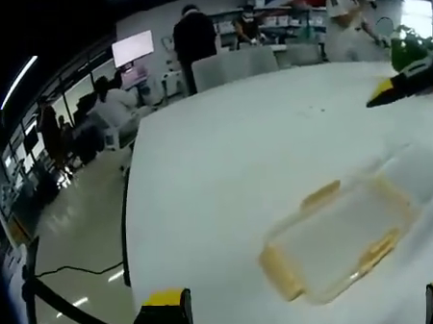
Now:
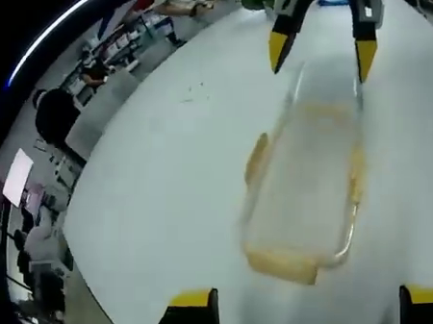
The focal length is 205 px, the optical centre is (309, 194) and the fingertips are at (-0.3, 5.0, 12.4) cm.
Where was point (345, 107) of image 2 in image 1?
[410, 198]
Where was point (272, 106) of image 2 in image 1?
[358, 161]
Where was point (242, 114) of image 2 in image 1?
[334, 155]
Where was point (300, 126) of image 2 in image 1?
[366, 194]
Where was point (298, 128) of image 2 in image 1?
[364, 194]
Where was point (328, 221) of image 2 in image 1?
[332, 270]
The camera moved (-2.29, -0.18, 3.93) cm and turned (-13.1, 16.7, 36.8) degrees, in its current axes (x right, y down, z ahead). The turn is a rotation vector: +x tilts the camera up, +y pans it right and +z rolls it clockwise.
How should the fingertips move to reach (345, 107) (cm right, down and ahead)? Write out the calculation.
Same point in image 1: (410, 198)
Lens distortion: too large to triangulate
Estimated depth: about 25.3 cm
Right of the camera: about 4.9 cm
Down from the camera: about -11.7 cm
From the fingertips = (right, down, depth) - fingertips = (4.9, -11.7, 25.3) - (-0.3, 5.0, 12.4) = (5.2, -16.7, 12.9) cm
If I closed now, would that point be between the fingertips? no
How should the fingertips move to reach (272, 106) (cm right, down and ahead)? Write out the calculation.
Same point in image 1: (358, 161)
Lens distortion: too large to triangulate
Estimated depth: about 27.9 cm
Right of the camera: about -5.4 cm
Down from the camera: about -13.0 cm
From the fingertips = (right, down, depth) - fingertips = (-5.4, -13.0, 27.9) - (-0.3, 5.0, 12.4) = (-5.1, -18.0, 15.5) cm
If I closed now, would that point be between the fingertips? no
